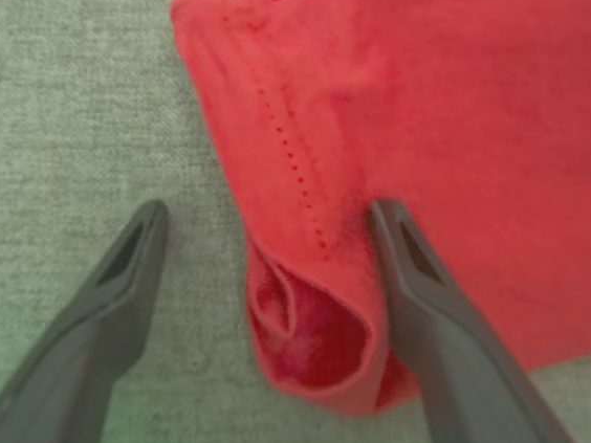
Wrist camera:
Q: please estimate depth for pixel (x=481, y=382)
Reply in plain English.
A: Roughly 7.0 centimeters.
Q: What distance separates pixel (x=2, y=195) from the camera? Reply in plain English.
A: Pixel (x=2, y=195) sits about 9.7 centimeters away.
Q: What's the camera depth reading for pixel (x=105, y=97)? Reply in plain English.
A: I'd say 10.5 centimeters.
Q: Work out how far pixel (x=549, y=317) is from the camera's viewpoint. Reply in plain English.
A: Its depth is about 10.8 centimeters.
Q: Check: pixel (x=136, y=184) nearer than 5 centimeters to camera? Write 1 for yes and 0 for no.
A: 0
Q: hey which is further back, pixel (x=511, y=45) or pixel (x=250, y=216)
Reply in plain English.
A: Pixel (x=511, y=45) sits farther back.
